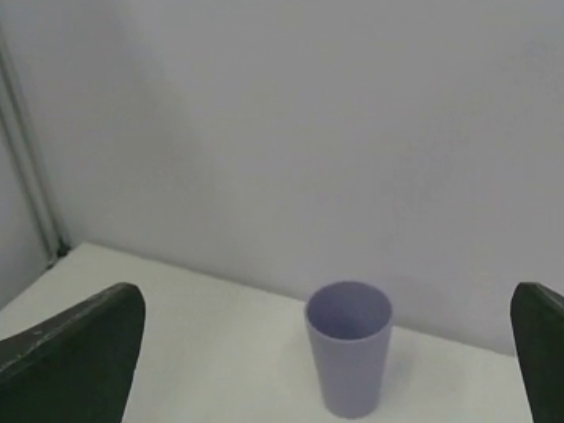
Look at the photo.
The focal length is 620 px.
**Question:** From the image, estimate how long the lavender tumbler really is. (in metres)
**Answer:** About 0.141 m.

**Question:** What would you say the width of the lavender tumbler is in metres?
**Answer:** The lavender tumbler: about 0.071 m.

